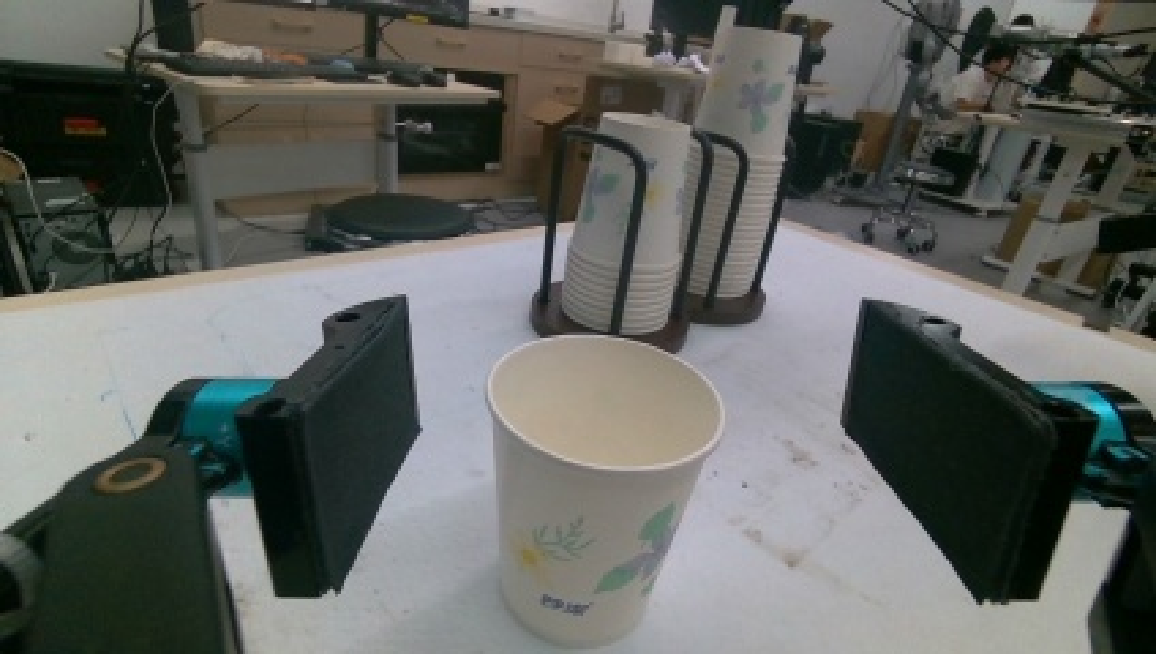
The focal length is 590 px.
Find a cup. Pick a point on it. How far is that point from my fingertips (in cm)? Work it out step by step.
Where the fingertips would meet: at (628, 365), depth ≈ 11.4 cm
Cup: at (609, 415), depth ≈ 21.1 cm
Ahead = object depth - fingertip depth = 21.1 - 11.4 = 9.7 cm
Right of the fingertips ≈ 0.1 cm
Down from the fingertips ≈ 2.4 cm
Straight-line distance = sqrt(ahead^2 + right^2 + down^2) = sqrt(9.7^2 + 0.1^2 + 2.4^2) = 10.0 cm
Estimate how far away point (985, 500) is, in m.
0.073
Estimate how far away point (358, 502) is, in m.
0.080
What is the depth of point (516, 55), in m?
2.697
